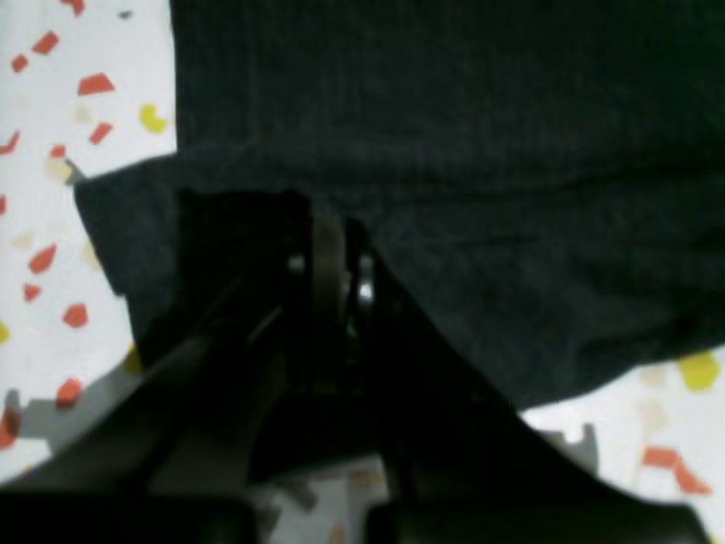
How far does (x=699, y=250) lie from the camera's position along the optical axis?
0.121 metres

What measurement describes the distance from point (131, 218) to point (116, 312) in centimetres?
3.1

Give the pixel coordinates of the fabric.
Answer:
[256, 218]

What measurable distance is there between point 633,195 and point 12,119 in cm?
20.6

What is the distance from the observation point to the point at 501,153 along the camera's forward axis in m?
0.125

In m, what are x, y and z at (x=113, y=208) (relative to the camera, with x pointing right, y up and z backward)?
(-0.082, 0.021, -0.128)

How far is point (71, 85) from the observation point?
0.137 m

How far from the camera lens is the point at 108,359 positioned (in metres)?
0.123

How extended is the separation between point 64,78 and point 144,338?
0.325 feet

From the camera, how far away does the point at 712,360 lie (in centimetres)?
11.8

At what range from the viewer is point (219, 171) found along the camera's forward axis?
12.9 centimetres

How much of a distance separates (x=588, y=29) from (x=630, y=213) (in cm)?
5.9

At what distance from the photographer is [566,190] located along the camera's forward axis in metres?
0.126

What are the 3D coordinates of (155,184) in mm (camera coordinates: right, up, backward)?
(-68, 29, -129)

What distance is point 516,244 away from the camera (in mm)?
126
